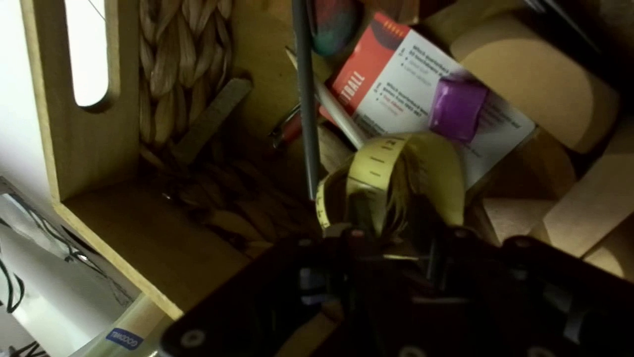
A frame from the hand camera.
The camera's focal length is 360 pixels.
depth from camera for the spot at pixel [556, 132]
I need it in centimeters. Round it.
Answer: ~14cm
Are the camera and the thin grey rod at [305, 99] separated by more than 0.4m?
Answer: no
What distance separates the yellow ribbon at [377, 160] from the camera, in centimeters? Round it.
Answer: ~15cm
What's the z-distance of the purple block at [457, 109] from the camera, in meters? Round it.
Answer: ~0.16m
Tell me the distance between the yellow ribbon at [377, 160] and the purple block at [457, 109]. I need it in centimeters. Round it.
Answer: ~5cm
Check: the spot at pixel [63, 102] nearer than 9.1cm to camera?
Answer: no
